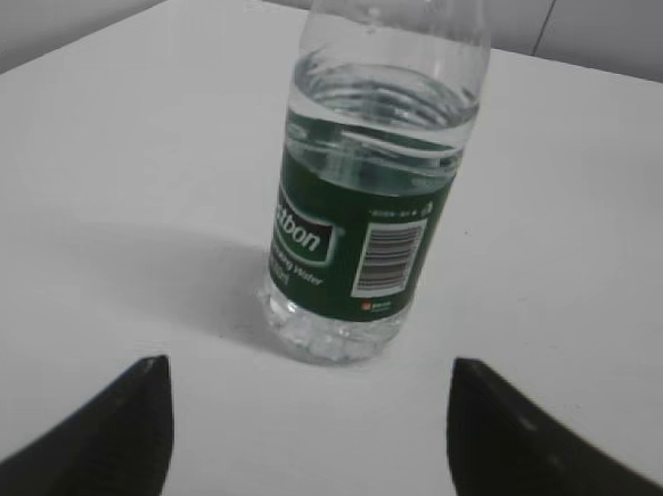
> What's the image-vertical offset of the bottle from the gripper's line in the wrist camera? Tell me briefly.
It's 23 mm up.
> Horizontal alignment with the bottle requires moving which way, left or right? Tell me briefly.
I'd say right.
> How far in front of the tool tip does the bottle sit along the gripper's axis, ignoring sideways offset? Tell me briefly.
About 63 mm, forward only.
